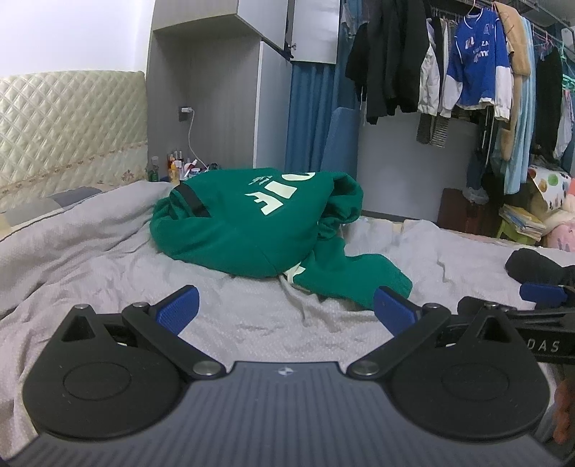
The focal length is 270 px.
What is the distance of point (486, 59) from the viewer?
1013mm

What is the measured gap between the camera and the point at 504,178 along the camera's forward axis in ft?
4.610

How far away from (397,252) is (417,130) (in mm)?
1894

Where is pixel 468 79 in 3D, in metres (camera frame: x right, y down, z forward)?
(1.114, -0.943, 1.240)

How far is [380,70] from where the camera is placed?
1.261 metres

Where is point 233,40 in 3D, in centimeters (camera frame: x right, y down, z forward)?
(-34.7, -114.4, 132.0)

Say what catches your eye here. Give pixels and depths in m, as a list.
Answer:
- grey bedspread [89,258]: 0.515 m
- green hoodie [251,223]: 0.613 m

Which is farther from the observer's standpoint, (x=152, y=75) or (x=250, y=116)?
(x=250, y=116)

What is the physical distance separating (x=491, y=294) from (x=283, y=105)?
77.08 inches

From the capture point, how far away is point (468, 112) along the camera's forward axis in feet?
4.743

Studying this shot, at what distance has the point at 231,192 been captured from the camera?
27.60 inches

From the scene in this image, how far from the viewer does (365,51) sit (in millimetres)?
1586

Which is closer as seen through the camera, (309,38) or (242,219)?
(242,219)

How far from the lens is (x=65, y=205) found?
58.6cm

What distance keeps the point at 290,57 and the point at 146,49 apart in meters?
1.253

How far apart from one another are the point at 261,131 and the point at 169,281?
4.303 ft

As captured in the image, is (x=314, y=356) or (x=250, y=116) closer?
(x=314, y=356)

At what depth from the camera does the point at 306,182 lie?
66.7cm
